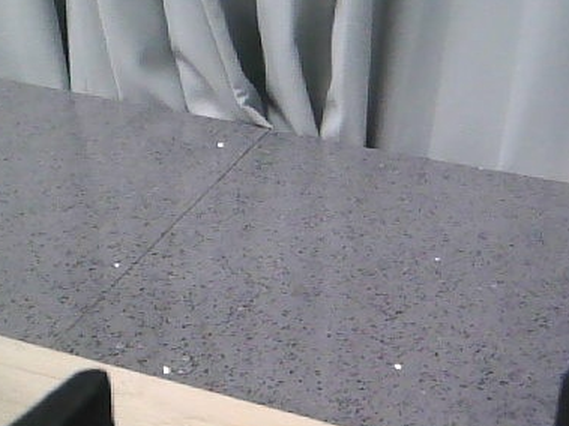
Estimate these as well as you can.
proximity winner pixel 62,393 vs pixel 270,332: pixel 62,393
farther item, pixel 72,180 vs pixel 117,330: pixel 72,180
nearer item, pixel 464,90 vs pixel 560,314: pixel 560,314
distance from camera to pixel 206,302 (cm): 43
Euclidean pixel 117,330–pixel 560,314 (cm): 25
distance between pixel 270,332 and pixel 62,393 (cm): 30
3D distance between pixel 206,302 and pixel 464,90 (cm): 29
